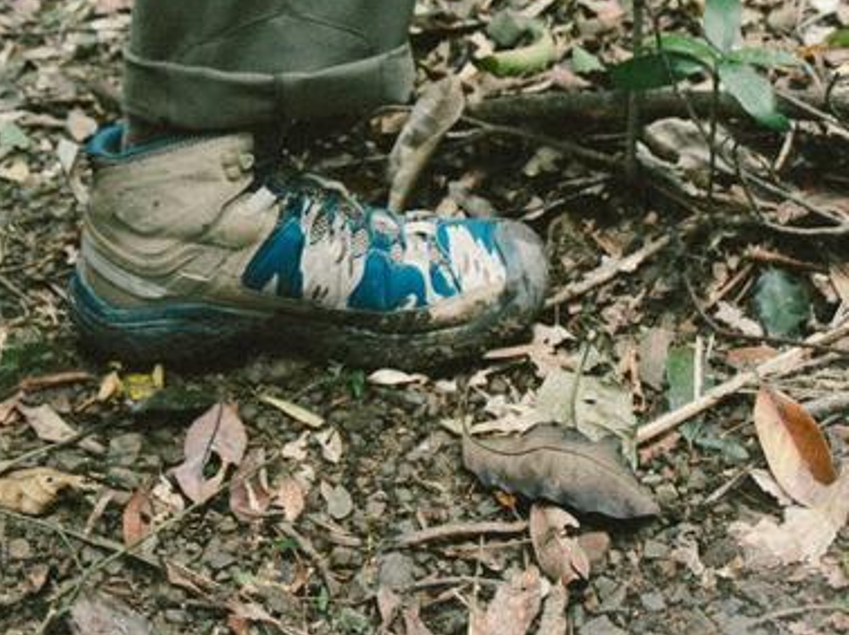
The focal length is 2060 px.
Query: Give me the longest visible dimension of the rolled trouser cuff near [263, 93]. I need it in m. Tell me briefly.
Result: About 0.17 m.
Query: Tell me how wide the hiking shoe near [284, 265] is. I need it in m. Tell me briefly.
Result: Roughly 0.10 m.
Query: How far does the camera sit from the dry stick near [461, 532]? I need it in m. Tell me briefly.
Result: Somewhere near 1.17 m.
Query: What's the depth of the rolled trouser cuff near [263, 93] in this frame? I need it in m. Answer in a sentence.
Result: That's 1.21 m.
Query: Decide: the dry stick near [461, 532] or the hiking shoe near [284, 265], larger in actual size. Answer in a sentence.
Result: The hiking shoe is the larger one.
